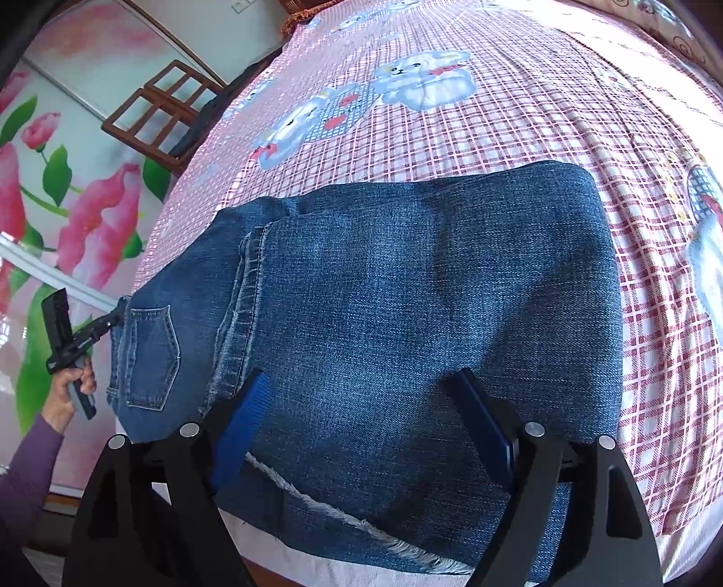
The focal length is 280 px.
<question>Which one is closer to the lens, pixel (155, 131) or the frayed hem at (335, 511), in this image?</question>
<answer>the frayed hem at (335, 511)</answer>
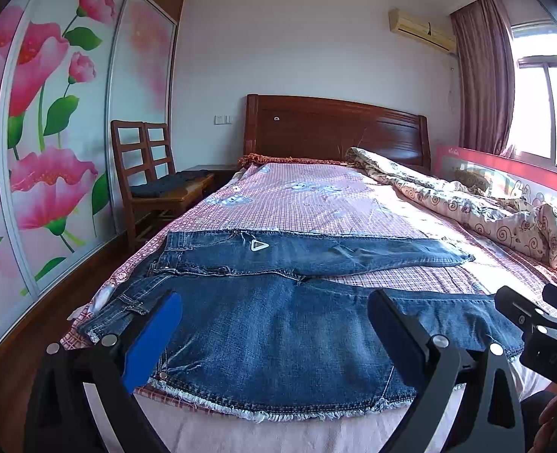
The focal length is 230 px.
<question>Which one is closer to the lens, the bed at (311, 202) or pixel (377, 215), in this image?</question>
<answer>pixel (377, 215)</answer>
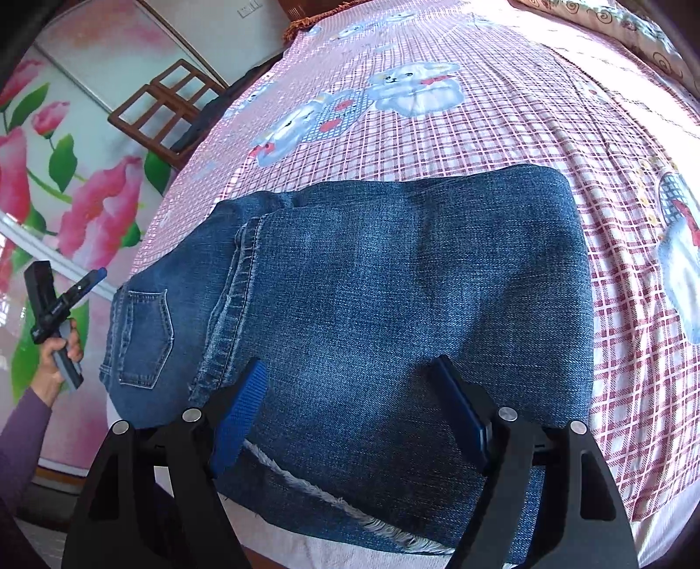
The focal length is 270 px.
<question>Which one is closer to the lens, the pink checked sheet at (481, 131) or pixel (371, 363), in this image?</question>
<answer>pixel (371, 363)</answer>
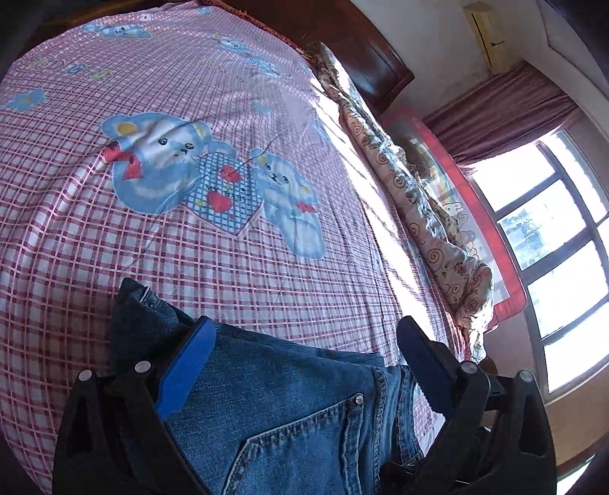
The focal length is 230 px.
<question>Which one is closer to the lens, the pink checked sheet at (190, 266) or the rolled quilt at (418, 198), in this image?</question>
<answer>the pink checked sheet</answer>
